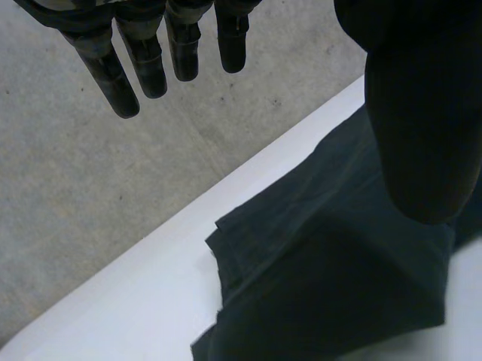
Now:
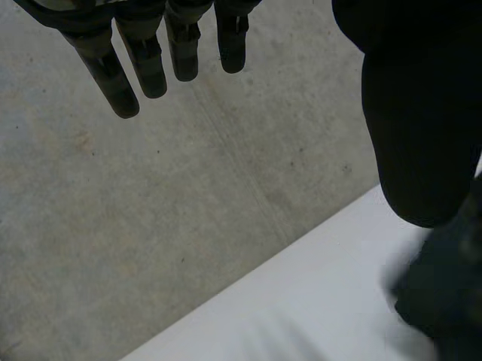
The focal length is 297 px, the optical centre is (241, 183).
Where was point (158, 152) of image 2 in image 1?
[82, 89]
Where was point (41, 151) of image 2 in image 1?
out of view
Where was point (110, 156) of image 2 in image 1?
[28, 95]
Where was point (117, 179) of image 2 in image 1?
[40, 119]
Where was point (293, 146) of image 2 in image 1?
[223, 81]
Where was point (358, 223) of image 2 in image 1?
[283, 150]
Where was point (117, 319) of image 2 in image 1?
[60, 257]
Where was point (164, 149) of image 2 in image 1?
[88, 86]
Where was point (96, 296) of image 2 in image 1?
[34, 238]
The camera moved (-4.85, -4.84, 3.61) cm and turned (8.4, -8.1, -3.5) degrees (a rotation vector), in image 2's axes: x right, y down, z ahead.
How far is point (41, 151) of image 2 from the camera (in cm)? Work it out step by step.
In image 1: out of view, so can't triangulate
Depth by eye ~ 55.7 cm
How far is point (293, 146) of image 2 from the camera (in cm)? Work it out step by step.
In image 1: (223, 81)
Lens distortion: small
Corrected for the turn = (223, 81) rotated by (-8.4, 8.1, 3.5) degrees = (270, 128)
Parallax in x = 270 - 293 = -23 px
Pixels from centre = 270 - 241 = 29 px
Depth = (focal length * move right - pixels from centre * move ahead) / parallax = (297 * (-4.85) - 29 * 3.61) / (-23) = (-1440.45 - 104.69) / (-23) = -1545.14 / (-23) = 67.2 cm
